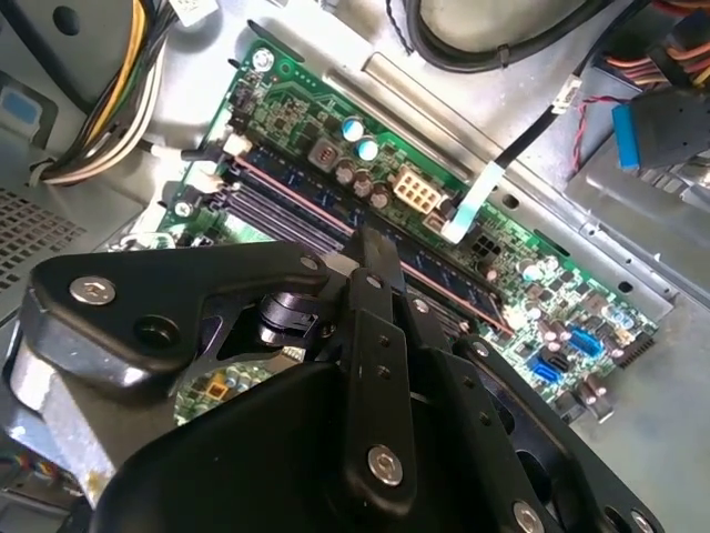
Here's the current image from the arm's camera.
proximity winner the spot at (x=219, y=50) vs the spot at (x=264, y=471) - the spot at (x=264, y=471)
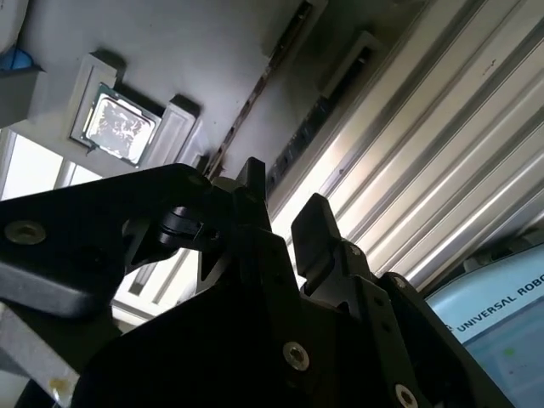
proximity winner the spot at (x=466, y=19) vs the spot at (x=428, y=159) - the spot at (x=466, y=19)
